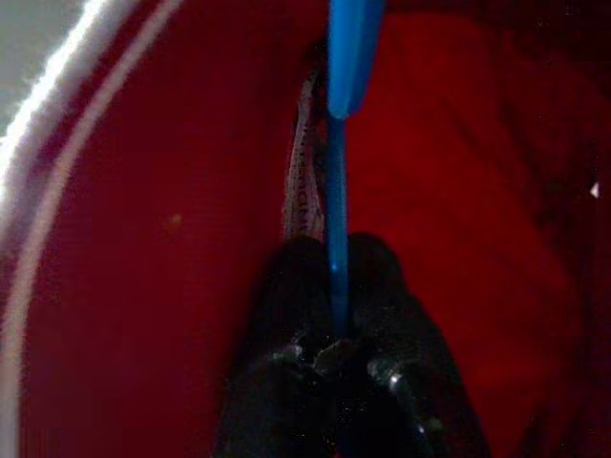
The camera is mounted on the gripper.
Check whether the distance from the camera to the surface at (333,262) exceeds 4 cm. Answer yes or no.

yes

